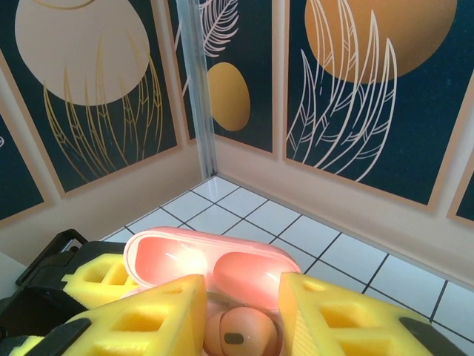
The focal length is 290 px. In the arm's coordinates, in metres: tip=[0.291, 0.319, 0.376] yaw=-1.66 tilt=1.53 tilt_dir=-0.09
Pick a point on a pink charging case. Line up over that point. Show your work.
Pink charging case: pixel (242, 270)
Where the gripper would land: (243, 291)
Offset right in the image ≈ 0.000 m
Offset up in the image ≈ 0.006 m
Image right, in the arm's axes = (cos(yaw), sin(yaw)) = (cos(-1.66), sin(-1.66)) = (-0.089, -0.996)
Image up, in the arm's axes = (-sin(yaw), cos(yaw)) = (0.996, -0.089)
Move = offset right × image right + offset up × image up = 0.000 × (-0.089, -0.996) + 0.006 × (0.996, -0.089) = (0.006, -0.001) m
New position = tip + move = (0.291, 0.319) + (0.006, -0.001) = (0.297, 0.318) m
Length of the move = √(0.006² + (-0.001)²) = 0.006 m
Lined up before the move (within 0.02 m)? 0.006 < 0.02, so yes
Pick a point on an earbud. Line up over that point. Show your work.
Earbud: pixel (242, 331)
Where the gripper would land: (243, 291)
Offset right in the image ≈ -0.001 m
Offset up in the image ≈ -0.013 m
Image right, in the arm's axes = (cos(yaw), sin(yaw)) = (cos(-1.66), sin(-1.66)) = (-0.089, -0.996)
Image up, in the arm's axes = (-sin(yaw), cos(yaw)) = (0.996, -0.089)
Move = offset right × image right + offset up × image up = -0.001 × (-0.089, -0.996) + (-0.013) × (0.996, -0.089) = (-0.013, 0.002) m
New position = tip + move = (0.291, 0.319) + (-0.013, 0.002) = (0.278, 0.321) m
Length of the move = √((-0.013)² + 0.002²) = 0.013 m
Lined up before the move (within 0.02 m)? 0.013 < 0.02, so yes
